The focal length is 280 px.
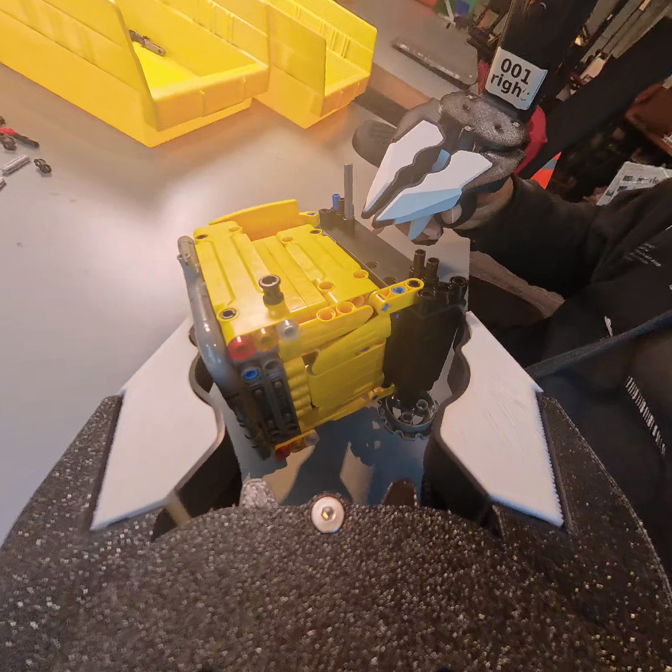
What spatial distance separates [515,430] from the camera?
7.3 centimetres

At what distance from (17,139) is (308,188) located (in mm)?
253

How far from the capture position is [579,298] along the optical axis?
271 millimetres

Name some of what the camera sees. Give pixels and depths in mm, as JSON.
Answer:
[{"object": "black gear wheel", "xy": [407, 414], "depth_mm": 153}]

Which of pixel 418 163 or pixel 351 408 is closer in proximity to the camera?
pixel 351 408

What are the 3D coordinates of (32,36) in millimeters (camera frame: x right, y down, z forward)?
(-253, -250, 235)

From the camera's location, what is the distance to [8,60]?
26.3 centimetres

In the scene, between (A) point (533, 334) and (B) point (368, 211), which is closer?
(B) point (368, 211)

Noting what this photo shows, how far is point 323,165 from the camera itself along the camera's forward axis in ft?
1.249

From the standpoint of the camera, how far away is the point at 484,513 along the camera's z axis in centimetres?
6.1

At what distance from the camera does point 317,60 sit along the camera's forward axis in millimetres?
343

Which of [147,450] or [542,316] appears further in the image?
[542,316]

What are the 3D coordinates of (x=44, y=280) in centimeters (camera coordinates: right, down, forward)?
(-18.8, -3.6, 18.2)

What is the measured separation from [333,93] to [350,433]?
0.446 metres

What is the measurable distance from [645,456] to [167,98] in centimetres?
43.4

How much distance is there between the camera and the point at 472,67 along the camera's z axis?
2.804 feet

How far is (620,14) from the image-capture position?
12.218 ft

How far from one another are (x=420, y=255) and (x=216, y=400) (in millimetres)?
148
